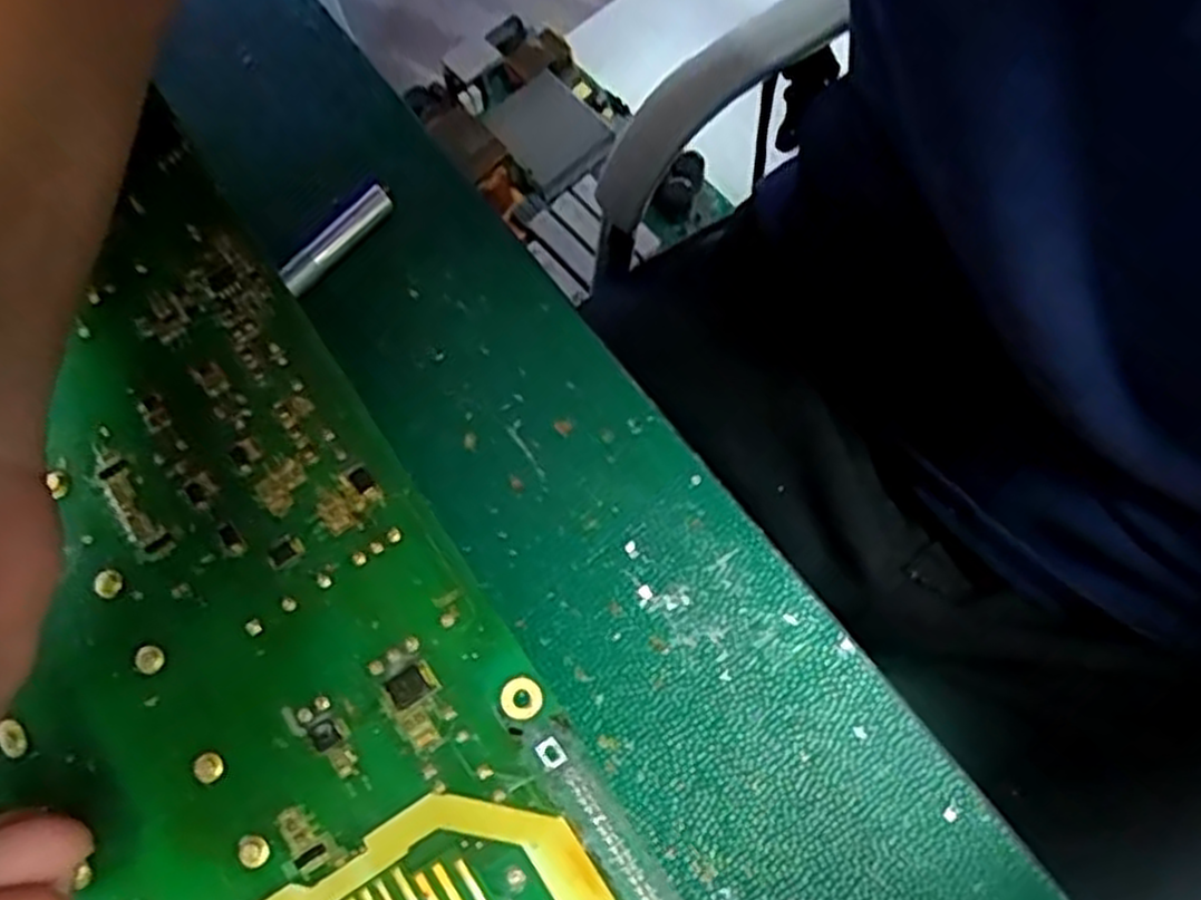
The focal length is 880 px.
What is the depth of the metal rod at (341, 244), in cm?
23.2
